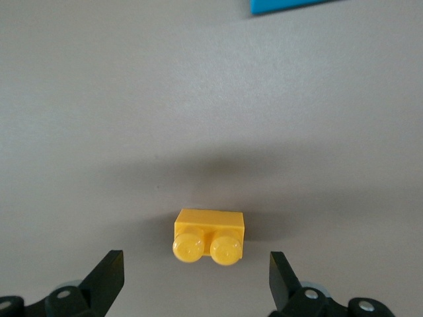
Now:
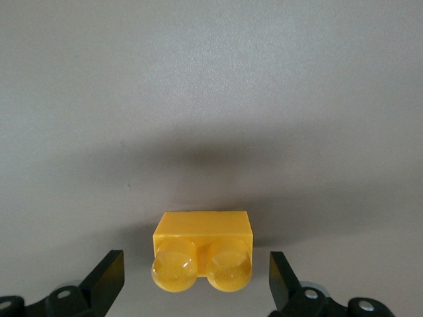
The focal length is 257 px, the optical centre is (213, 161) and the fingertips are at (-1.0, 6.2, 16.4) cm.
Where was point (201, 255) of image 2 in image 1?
[207, 239]
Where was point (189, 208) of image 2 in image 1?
[200, 207]
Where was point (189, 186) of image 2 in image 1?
[202, 190]
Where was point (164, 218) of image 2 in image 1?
[182, 212]
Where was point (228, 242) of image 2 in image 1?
[227, 231]
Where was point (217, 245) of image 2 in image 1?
[219, 232]
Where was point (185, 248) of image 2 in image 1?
[196, 233]
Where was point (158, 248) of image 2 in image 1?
[177, 232]
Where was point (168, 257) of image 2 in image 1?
[185, 238]
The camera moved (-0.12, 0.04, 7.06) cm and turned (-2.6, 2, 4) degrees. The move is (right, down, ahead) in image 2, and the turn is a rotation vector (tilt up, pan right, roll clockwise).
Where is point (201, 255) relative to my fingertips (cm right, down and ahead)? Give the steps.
Match in image 1: (207, 239)
Lens distortion: small
Without the rotation = (207, 239) rotated by (2.6, -2, -4) degrees = (203, 227)
Shift in y = 227 - 255 = -28 px
Pixels from centre = 227 - 161 = 66 px
Depth = (focal length · move down - pixels from centre · move ahead) / shift = (257 · 0.04 - 66 · 7.06) / (-28) = (10.28 - 465.96) / (-28) = -455.68 / (-28) = 16.3 cm
Right of the camera = (x - centre x) · depth / focal length = (201 - 213) · 16.3 / 257 = -0.8 cm
Down from the camera = (y - centre y) · depth / focal length = (255 - 161) · 16.3 / 257 = 6.0 cm
From the fingertips = (right, down, depth) - fingertips = (-0.8, 6.0, 16.3) - (-1.0, 6.2, 16.4) = (0.2, -0.2, -0.1) cm
Between the fingers? yes
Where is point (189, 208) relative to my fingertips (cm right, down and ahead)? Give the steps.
Match in image 1: (200, 207)
Lens distortion: small, but the parallax is too slight for a reliable depth
Estimated depth ≈ 19.3 cm
Right of the camera = (x - centre x) · depth / focal length = (189 - 213) · 19.3 / 257 = -1.8 cm
Down from the camera = (y - centre y) · depth / focal length = (208 - 161) · 19.3 / 257 = 3.5 cm
From the fingertips = (right, down, depth) - fingertips = (-1.8, 3.5, 19.3) - (-1.0, 6.2, 16.4) = (-0.8, -2.7, 2.9) cm
Between the fingers? no
